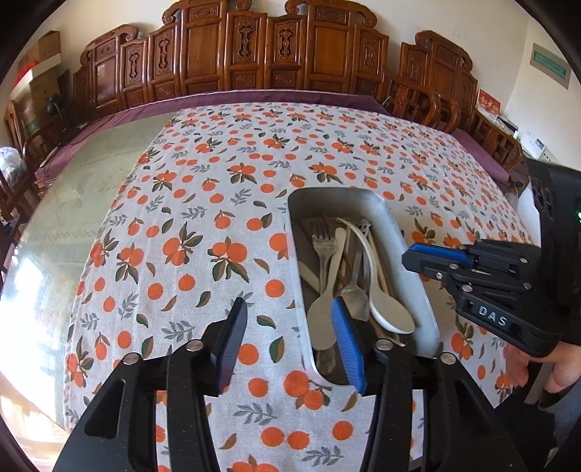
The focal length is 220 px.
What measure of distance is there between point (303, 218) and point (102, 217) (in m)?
0.338

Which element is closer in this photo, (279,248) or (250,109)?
(279,248)

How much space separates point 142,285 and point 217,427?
0.181m

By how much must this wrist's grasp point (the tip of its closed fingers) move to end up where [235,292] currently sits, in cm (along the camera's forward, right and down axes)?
(10.2, -5.9, 1.4)

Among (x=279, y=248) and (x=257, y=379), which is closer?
(x=257, y=379)

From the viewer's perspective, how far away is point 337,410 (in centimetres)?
16.8

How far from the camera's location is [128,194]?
1.021 ft

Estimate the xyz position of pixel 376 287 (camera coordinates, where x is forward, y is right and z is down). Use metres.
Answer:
(0.223, 0.092, 0.043)

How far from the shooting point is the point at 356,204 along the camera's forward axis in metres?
0.281

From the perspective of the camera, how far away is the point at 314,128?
471mm

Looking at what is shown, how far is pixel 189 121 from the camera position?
477 mm

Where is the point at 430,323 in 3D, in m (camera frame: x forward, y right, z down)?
(0.173, 0.133, 0.072)

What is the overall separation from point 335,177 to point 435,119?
0.713 metres

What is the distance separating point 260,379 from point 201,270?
13.8 centimetres

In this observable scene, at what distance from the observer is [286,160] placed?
0.379 m

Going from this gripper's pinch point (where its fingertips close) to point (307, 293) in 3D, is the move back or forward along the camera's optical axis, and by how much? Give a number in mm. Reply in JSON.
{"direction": "forward", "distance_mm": 105}

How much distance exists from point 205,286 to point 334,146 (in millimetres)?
371

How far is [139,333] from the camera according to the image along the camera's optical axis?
19.1 cm

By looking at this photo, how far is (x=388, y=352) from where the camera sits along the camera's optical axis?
7.1 centimetres

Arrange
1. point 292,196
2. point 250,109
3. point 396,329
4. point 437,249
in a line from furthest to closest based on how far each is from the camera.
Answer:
1. point 250,109
2. point 292,196
3. point 396,329
4. point 437,249

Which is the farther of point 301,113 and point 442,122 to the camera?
point 442,122

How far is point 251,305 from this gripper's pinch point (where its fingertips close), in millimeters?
107

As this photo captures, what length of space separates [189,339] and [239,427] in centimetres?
10.2

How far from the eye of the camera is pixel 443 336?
0.212 metres

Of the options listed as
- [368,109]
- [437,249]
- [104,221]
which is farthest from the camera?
[368,109]

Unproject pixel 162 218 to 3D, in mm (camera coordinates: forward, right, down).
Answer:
(285, -185, -42)

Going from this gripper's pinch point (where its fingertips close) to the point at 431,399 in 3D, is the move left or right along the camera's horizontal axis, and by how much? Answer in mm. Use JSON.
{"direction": "right", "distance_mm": 51}
